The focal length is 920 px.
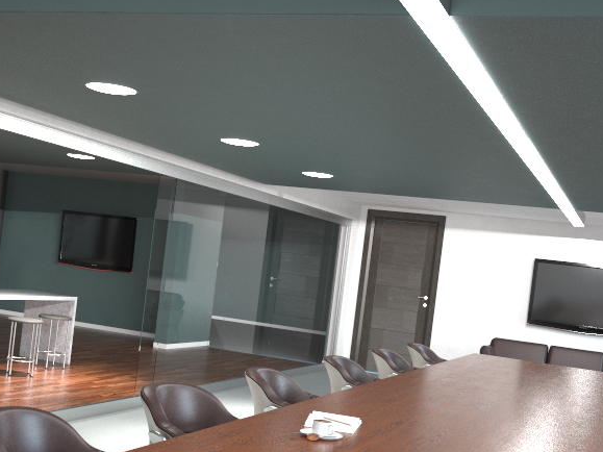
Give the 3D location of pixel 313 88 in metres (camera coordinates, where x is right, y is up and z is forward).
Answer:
(0.05, 0.58, 3.97)

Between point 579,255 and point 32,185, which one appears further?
point 32,185

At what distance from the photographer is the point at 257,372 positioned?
439cm

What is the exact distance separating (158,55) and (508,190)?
13.2 ft

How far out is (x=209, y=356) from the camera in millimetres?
8512

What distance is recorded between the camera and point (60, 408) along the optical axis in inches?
249

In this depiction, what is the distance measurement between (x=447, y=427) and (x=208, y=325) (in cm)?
496

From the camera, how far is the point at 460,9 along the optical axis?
2.69 meters

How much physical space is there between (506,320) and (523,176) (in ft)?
18.9

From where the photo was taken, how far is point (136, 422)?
6.65 metres

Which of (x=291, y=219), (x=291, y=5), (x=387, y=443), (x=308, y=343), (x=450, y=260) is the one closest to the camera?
(x=291, y=5)

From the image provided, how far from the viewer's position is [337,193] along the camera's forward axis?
11.0 m

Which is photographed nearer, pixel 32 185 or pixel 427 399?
pixel 427 399

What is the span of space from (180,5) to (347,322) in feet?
31.3

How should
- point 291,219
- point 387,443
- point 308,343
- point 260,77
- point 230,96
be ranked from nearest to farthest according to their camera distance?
point 387,443 < point 260,77 < point 230,96 < point 291,219 < point 308,343

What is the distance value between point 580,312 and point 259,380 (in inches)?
308

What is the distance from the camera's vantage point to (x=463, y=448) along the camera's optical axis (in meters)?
3.25

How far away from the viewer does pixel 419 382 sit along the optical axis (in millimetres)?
5196

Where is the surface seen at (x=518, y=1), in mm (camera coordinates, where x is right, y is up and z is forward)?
(596, 617, 2637)

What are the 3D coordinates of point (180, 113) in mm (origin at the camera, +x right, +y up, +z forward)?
(-662, 616, 5072)

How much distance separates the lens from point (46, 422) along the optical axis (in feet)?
8.84

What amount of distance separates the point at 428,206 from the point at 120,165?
423cm

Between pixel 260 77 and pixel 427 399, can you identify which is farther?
pixel 427 399
